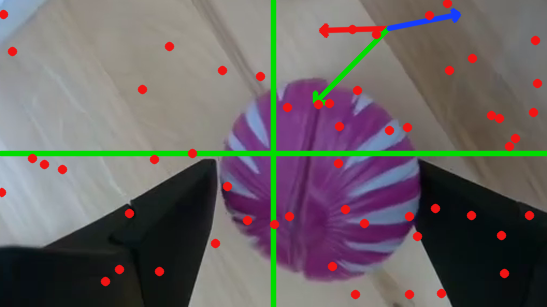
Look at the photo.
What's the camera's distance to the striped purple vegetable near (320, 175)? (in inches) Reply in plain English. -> Approximately 3.2 inches.
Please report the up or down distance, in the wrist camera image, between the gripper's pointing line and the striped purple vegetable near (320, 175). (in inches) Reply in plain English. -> Roughly 0.6 inches up.
